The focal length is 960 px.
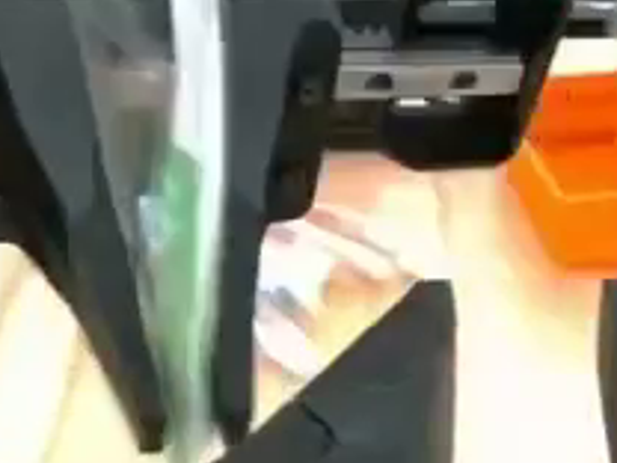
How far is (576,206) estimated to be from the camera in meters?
0.505

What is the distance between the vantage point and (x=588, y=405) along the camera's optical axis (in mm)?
450

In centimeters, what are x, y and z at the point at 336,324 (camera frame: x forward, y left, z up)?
(51.1, -1.7, -4.8)

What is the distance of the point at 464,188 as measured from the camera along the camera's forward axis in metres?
0.616

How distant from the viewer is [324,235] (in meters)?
0.574

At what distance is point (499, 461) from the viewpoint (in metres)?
0.427

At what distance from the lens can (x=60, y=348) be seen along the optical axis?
1.672 feet

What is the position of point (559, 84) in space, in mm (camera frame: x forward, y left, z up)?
(624, -170, 99)

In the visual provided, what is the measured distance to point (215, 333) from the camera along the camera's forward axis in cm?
15.0

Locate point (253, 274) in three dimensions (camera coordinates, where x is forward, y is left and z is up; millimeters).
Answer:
(163, 8, -7)

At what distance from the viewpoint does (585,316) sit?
1.650 ft

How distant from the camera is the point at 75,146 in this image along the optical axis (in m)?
0.165
